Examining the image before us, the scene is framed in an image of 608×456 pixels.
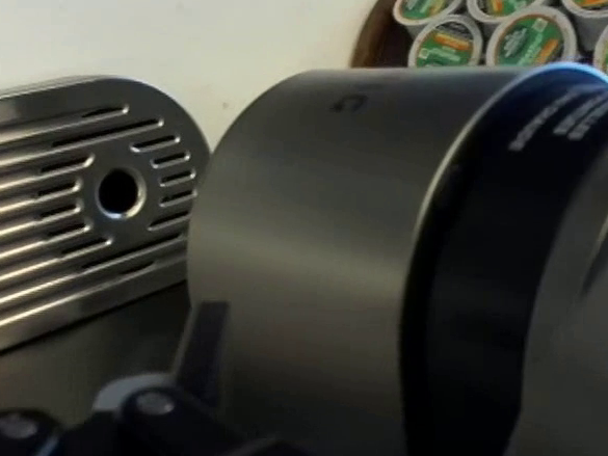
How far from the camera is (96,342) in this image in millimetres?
387

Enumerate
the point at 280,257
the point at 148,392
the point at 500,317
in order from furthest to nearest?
the point at 280,257 → the point at 500,317 → the point at 148,392

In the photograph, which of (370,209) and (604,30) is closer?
(370,209)

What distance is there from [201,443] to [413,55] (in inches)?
16.12

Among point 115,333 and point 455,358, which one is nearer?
point 455,358

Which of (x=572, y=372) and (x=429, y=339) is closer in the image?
(x=572, y=372)

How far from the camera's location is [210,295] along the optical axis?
21.8cm

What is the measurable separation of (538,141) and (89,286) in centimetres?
27.0

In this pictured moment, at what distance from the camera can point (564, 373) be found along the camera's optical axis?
14.1cm

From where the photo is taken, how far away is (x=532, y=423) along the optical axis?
144mm

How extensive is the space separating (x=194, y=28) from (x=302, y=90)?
222 millimetres

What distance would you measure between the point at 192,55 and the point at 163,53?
1.9 cm

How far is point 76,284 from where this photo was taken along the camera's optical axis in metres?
0.380

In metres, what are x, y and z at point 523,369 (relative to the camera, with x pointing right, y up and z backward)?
(0.045, -0.029, -0.156)

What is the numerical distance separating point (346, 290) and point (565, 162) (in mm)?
57

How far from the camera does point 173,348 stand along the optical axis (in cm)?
40.9

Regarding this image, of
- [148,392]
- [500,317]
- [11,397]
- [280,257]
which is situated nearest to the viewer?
[148,392]

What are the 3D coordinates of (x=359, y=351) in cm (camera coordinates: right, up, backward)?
(1.3, -2.9, -17.9)

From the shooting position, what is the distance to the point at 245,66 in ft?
1.507

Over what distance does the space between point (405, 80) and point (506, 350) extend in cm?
8.6

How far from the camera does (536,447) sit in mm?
144

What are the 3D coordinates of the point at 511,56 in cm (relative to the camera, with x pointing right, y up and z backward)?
(11.4, 9.4, -42.6)

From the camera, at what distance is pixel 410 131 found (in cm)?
18.9
